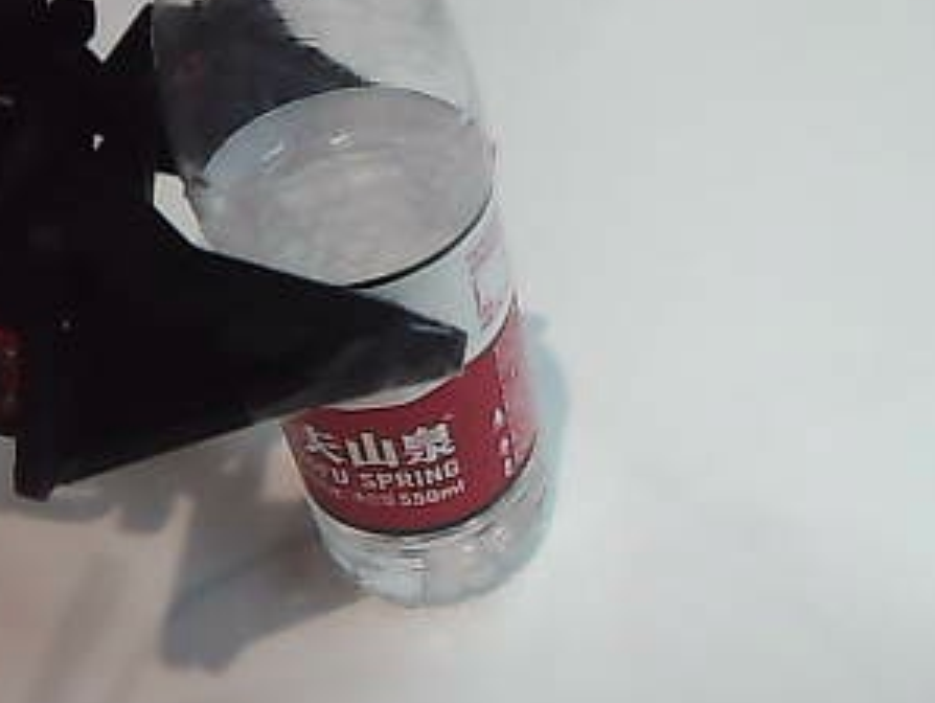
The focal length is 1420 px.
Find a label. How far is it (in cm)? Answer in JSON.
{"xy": [409, 459], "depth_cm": 32.4}
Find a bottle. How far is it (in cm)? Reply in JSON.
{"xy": [331, 145], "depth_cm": 25.9}
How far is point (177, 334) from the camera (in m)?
0.271
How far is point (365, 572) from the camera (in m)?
0.376
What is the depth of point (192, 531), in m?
0.412
